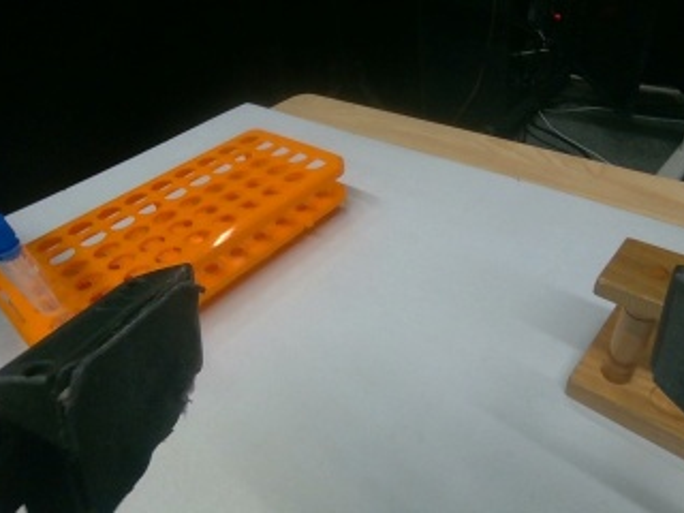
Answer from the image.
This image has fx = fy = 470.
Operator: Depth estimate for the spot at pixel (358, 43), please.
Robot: 153.1 cm.
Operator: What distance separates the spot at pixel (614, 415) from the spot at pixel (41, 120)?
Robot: 114.6 cm.
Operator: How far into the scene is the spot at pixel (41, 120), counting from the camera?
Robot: 100.4 cm.
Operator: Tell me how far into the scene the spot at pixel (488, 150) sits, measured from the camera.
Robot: 48.4 cm.
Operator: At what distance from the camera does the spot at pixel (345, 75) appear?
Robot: 159.1 cm.
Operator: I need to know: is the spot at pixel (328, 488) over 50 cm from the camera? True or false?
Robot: False.
